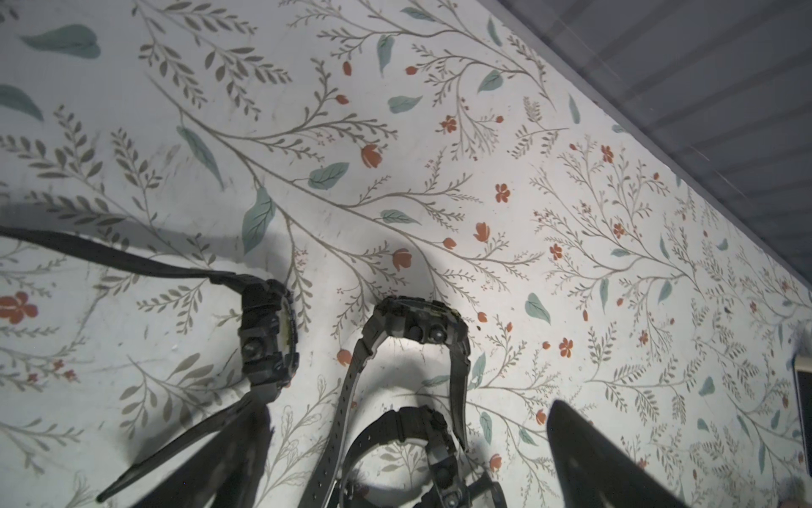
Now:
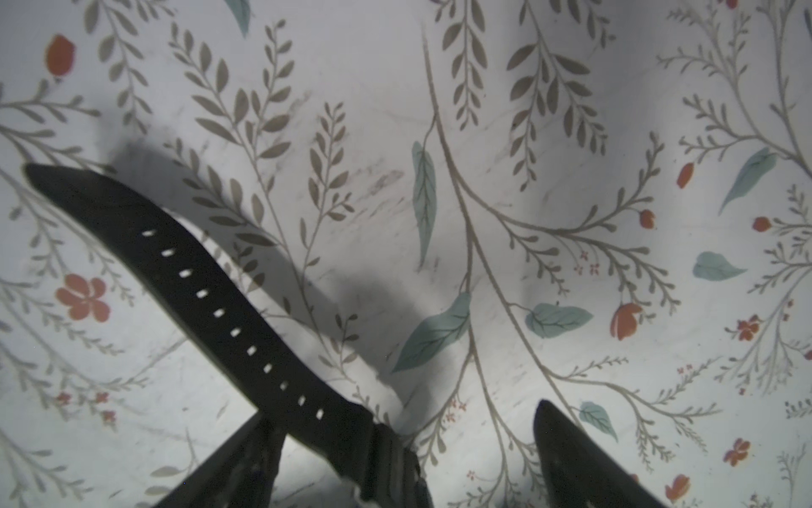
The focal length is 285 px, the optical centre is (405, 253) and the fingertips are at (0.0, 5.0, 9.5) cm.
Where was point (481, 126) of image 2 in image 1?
[210, 101]
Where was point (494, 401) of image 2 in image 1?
[323, 239]
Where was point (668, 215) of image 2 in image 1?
[353, 91]
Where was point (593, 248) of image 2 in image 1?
[321, 128]
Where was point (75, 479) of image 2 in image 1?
[67, 429]
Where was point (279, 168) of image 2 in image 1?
[102, 177]
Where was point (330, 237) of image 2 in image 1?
[156, 198]
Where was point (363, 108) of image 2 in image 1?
[134, 125]
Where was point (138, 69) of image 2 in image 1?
out of view
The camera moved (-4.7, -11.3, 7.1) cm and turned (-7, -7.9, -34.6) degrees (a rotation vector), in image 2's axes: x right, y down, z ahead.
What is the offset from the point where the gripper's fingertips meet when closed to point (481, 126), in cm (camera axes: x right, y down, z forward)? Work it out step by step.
Same point in image 1: (210, 101)
Lens distortion: small
Corrected for the turn = (210, 101) rotated by (7, 7.9, 34.6) degrees = (377, -13)
Disparity in y = -13 − 126 = -139 px
Pixels from centre = -13 − 253 = -266 px
Depth = (focal length × move down − pixels from centre × move ahead) ÷ disparity = (285 × (-11.3) − (-266) × 7.1) ÷ (-139) = (-3220.5 − (-1888.6)) ÷ (-139) = -1331.9 ÷ (-139) = 9.6 cm
Right of the camera ≈ 2.5 cm
Down from the camera ≈ -4.0 cm
Offset = (right, down, depth) − fingertips = (2.5, -4.0, 9.6) − (0.0, 5.0, 9.5) = (2.5, -9.0, 0.1) cm
Is that point where the fingertips would close? no
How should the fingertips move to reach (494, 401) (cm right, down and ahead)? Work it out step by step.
Same point in image 1: (323, 239)
Lens distortion: small
Corrected for the turn = (323, 239) rotated by (7, 7.9, 34.6) degrees = (393, 174)
Disparity in y = 174 − 401 = -227 px
Pixels from centre = 174 − 253 = -79 px
Depth = (focal length × move down − pixels from centre × move ahead) ÷ disparity = (285 × (-11.3) − (-79) × 7.1) ÷ (-227) = (-3220.5 − (-560.9)) ÷ (-227) = -2659.6 ÷ (-227) = 11.7 cm
Right of the camera ≈ 3.7 cm
Down from the camera ≈ 5.7 cm
Offset = (right, down, depth) − fingertips = (3.7, 5.7, 11.7) − (0.0, 5.0, 9.5) = (3.7, 0.7, 2.2) cm
Is that point where the fingertips would close? no
